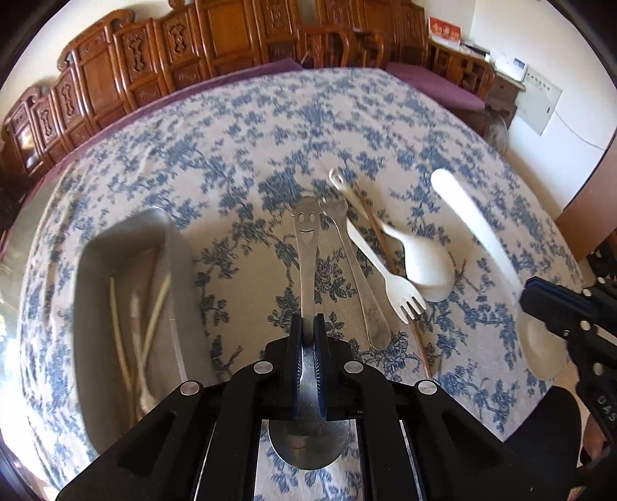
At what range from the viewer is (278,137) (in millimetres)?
306

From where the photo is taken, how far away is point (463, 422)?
43 mm

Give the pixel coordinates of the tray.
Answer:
(96, 278)

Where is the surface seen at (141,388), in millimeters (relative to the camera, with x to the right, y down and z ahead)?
(-148, 112, 150)

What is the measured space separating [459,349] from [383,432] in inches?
6.59

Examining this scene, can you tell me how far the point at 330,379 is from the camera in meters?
0.074

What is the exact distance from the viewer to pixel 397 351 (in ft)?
0.560

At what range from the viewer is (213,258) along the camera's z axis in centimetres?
21.4

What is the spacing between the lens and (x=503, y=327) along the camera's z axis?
171mm

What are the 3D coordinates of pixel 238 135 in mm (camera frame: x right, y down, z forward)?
(-107, -196, 319)

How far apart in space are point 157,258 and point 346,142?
28.2 cm

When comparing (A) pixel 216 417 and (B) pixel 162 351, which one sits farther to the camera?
(B) pixel 162 351

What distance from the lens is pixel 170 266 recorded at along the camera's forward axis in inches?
5.97

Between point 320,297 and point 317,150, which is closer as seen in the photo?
point 320,297

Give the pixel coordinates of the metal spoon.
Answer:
[307,247]

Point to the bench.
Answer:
(233,38)

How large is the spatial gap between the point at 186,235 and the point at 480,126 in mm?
1331

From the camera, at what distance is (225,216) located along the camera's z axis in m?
0.238

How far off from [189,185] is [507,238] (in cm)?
41.4

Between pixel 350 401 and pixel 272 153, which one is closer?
pixel 350 401
